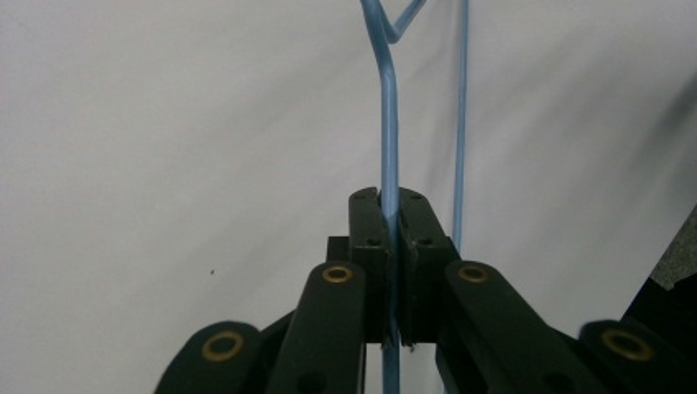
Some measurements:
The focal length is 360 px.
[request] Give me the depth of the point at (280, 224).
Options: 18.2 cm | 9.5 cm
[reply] 18.2 cm
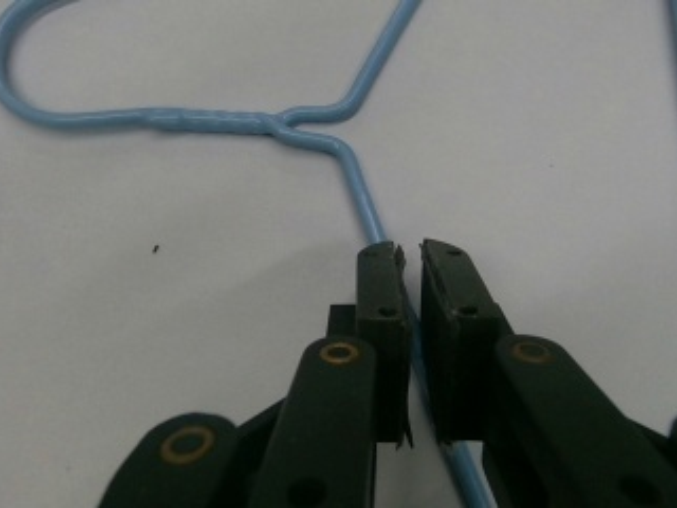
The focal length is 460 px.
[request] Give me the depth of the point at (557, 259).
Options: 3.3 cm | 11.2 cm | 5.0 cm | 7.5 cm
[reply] 11.2 cm
